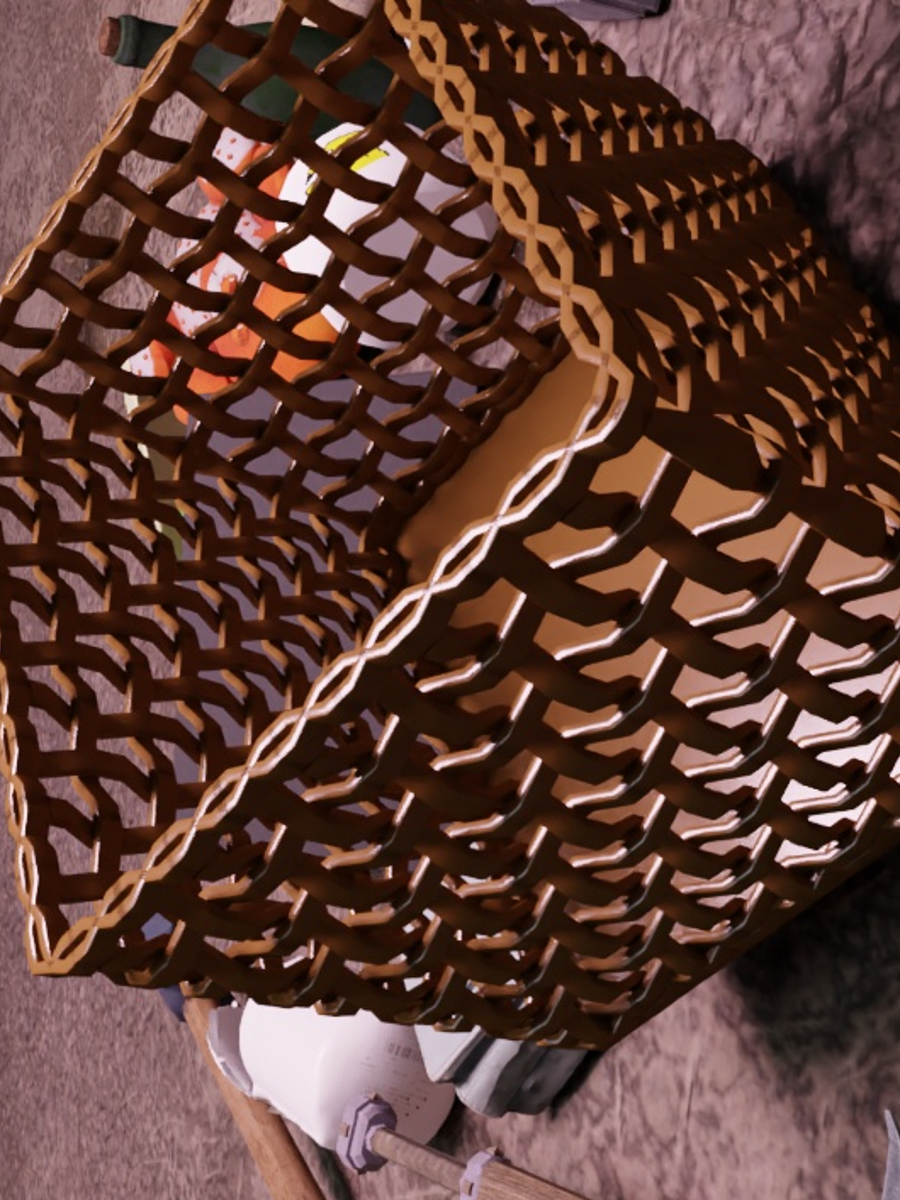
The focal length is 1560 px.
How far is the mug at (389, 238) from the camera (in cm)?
72.9
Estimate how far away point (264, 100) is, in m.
0.74
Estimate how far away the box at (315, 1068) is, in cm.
75.9
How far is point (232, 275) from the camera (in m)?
0.82
